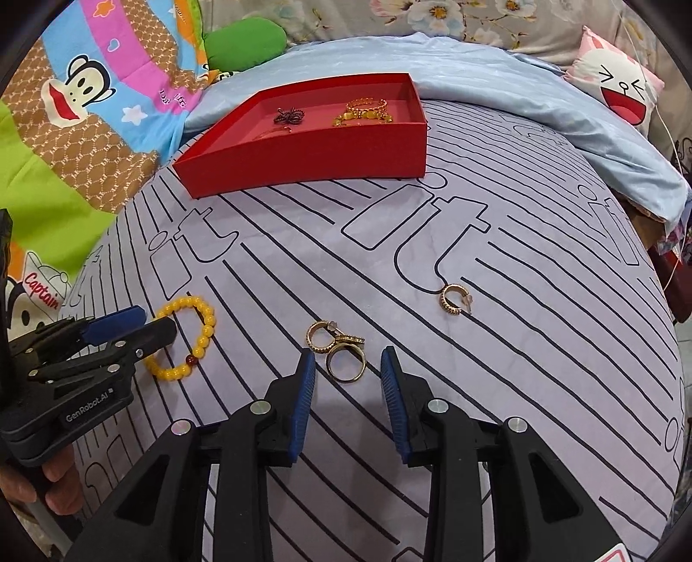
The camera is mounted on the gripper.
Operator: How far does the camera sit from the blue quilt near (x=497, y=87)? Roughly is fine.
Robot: 29 cm
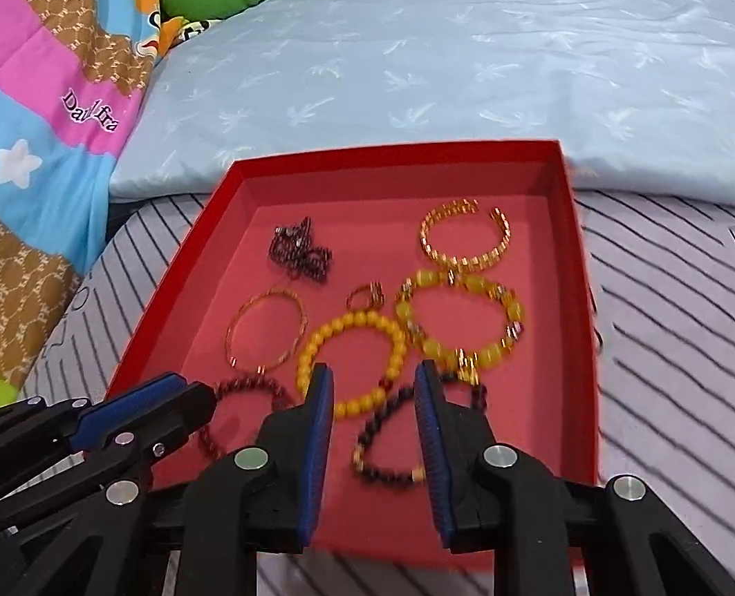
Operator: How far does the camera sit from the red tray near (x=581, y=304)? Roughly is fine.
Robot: 18 cm
